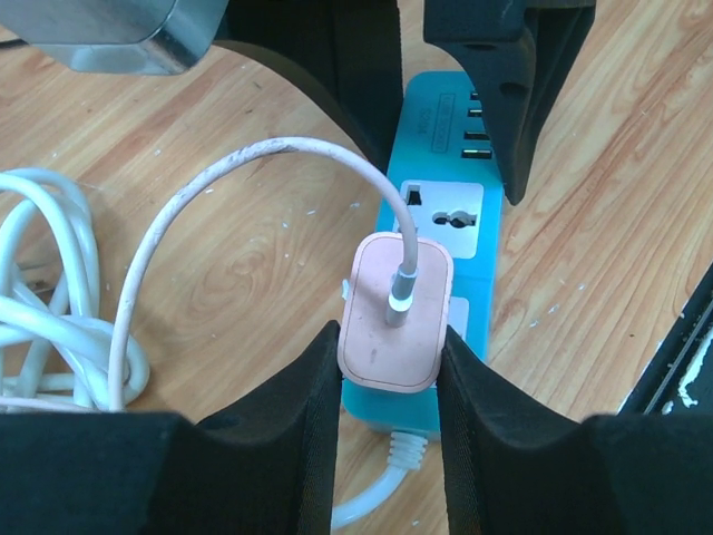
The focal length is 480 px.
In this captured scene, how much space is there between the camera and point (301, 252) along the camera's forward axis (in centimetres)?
22.7

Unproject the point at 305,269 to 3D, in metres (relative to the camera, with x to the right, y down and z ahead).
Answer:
(-0.023, 0.001, 0.223)

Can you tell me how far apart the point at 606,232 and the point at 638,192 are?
28mm

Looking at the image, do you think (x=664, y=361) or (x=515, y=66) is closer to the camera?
(x=515, y=66)

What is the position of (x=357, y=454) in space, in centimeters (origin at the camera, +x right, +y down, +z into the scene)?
(0.0, 7.3, 18.8)

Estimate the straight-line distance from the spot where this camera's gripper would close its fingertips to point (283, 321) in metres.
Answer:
0.079

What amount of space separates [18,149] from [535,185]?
0.894ft

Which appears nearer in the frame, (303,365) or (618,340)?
(303,365)

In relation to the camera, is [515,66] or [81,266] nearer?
[515,66]

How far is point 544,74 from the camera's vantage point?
6.43 inches

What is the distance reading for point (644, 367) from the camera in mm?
186

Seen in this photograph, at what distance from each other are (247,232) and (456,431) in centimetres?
15.7

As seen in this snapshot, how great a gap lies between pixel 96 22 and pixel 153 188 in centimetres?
18.3

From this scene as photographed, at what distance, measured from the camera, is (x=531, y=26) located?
12.0 cm

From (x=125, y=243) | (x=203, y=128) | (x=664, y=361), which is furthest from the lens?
(x=203, y=128)

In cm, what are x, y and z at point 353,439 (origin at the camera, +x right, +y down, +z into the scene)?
(-0.1, 6.8, 19.0)

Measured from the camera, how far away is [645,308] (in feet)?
0.642

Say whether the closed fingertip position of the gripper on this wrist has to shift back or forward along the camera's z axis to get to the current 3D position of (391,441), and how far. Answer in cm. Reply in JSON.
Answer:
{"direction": "forward", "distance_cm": 2.2}

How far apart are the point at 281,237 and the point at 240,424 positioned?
0.528ft

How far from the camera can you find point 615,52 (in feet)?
0.832

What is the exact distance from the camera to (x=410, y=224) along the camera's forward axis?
0.118 metres

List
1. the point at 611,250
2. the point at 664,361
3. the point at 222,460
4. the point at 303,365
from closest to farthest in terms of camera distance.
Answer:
the point at 222,460, the point at 303,365, the point at 664,361, the point at 611,250

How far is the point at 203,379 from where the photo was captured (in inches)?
8.19

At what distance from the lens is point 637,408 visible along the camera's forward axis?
182 mm

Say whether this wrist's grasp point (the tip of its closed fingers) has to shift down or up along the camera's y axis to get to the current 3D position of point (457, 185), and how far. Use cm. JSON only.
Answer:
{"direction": "up", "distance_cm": 5.3}

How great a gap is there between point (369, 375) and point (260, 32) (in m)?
0.102

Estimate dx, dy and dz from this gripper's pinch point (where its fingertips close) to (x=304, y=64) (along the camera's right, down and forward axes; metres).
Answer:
(-0.029, -0.086, 0.010)
